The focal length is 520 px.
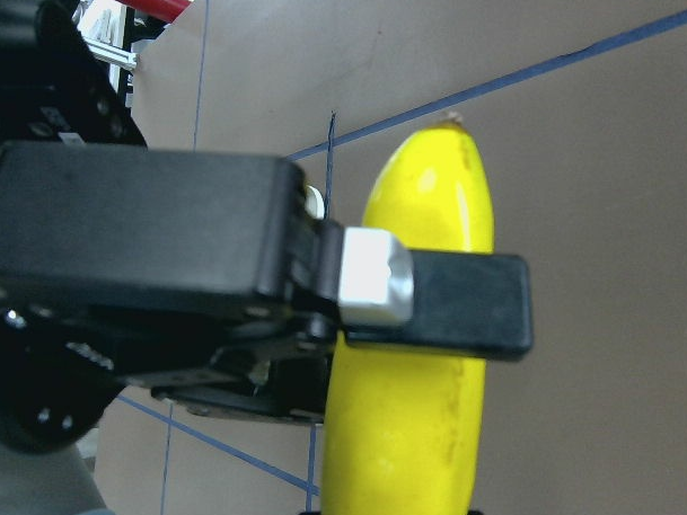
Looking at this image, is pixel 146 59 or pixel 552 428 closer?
pixel 552 428

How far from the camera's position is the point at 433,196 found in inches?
5.24

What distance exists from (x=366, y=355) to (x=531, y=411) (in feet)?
1.019

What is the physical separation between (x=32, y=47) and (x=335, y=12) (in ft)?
1.919

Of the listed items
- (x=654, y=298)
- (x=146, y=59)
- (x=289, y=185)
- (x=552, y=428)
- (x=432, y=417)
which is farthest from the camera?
(x=146, y=59)

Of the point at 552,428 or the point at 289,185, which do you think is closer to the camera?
the point at 289,185

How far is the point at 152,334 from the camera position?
4.49 inches

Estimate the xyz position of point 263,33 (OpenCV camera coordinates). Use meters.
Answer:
(-0.121, -0.340, 0.790)

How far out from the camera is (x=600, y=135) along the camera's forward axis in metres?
0.375

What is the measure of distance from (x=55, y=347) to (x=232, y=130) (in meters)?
0.743

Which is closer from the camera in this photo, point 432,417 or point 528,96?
point 432,417

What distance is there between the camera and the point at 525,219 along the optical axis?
16.26 inches

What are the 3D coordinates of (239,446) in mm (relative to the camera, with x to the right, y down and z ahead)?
(-140, 255, 701)

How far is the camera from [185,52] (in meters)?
1.033

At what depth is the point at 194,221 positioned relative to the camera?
0.294 feet

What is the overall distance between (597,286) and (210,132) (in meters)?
0.711

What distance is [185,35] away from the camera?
104.4 cm

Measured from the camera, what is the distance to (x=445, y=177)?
0.444 feet

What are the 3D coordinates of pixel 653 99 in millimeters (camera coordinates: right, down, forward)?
(208, -106, 350)

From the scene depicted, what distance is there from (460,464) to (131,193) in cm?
9.2

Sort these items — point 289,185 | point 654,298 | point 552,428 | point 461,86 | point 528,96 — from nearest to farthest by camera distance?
point 289,185, point 654,298, point 552,428, point 528,96, point 461,86

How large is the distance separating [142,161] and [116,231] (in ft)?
0.047

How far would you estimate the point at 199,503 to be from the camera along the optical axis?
30.32 inches
